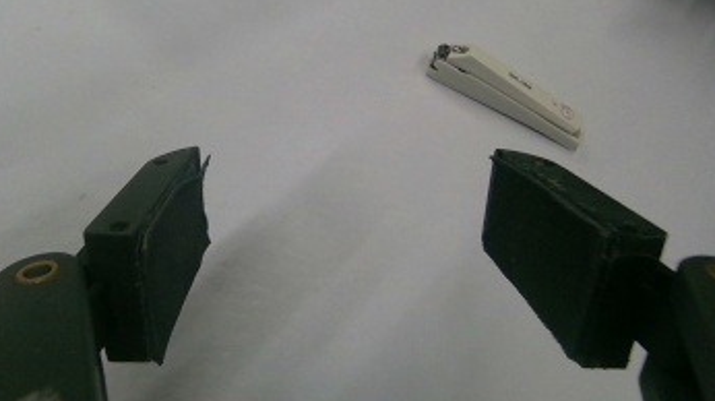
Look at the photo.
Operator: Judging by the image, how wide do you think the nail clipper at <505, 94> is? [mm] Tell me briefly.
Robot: The real width of the nail clipper at <505, 94> is roughly 15mm.
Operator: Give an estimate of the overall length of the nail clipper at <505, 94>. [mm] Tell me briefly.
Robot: At its longest, the nail clipper at <505, 94> measures roughly 68mm.
